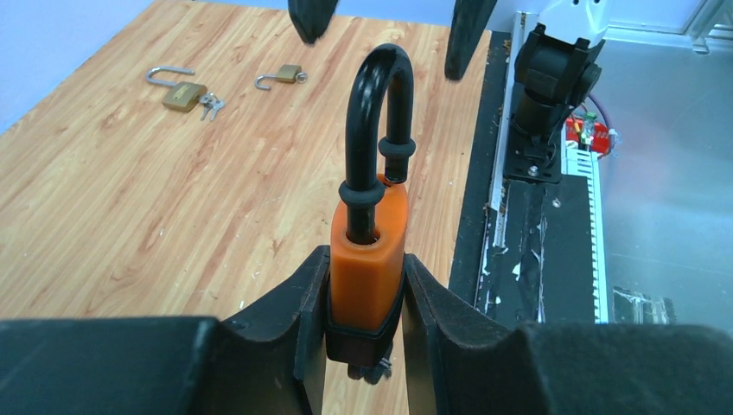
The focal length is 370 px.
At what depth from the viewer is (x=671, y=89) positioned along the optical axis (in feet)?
1.852

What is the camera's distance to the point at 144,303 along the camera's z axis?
0.407m

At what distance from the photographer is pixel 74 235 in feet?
1.510

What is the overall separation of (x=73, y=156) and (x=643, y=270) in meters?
0.758

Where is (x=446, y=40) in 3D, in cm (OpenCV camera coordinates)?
(13.1, -30.6, 66.3)

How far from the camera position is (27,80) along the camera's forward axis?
0.595 m

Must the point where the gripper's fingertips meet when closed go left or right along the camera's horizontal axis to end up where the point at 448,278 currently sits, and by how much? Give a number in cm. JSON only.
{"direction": "right", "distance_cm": 8.3}

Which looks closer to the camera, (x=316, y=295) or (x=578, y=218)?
(x=316, y=295)

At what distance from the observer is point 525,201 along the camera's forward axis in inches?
18.17

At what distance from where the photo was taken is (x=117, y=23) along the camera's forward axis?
72.3 centimetres

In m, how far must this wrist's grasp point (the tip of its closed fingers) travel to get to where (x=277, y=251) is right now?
0.310

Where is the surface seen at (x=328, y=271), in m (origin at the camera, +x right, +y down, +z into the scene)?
(-0.015, 0.019, 0.120)

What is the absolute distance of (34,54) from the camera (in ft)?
1.960

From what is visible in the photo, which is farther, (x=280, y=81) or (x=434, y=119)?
(x=280, y=81)

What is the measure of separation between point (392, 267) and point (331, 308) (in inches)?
0.81

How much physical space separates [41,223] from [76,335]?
1.948 ft

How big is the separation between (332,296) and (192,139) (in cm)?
53.2

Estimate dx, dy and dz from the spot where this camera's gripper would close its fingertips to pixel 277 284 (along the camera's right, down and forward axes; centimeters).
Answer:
(-10.6, 6.2, 26.5)

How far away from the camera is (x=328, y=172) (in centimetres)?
50.0

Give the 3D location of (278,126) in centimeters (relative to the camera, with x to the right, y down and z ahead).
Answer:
(-14.0, -12.6, 55.5)

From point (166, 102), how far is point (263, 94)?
15.0cm

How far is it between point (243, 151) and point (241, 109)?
9.3 centimetres

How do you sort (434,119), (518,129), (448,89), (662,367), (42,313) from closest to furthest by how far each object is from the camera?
(662,367), (42,313), (518,129), (434,119), (448,89)

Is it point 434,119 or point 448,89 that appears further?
point 448,89

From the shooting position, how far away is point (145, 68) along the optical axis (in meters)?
0.653

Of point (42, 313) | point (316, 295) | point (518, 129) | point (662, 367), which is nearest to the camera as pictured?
point (662, 367)

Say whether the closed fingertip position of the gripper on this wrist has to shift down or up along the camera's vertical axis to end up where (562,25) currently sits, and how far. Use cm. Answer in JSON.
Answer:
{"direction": "up", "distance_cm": 21.2}
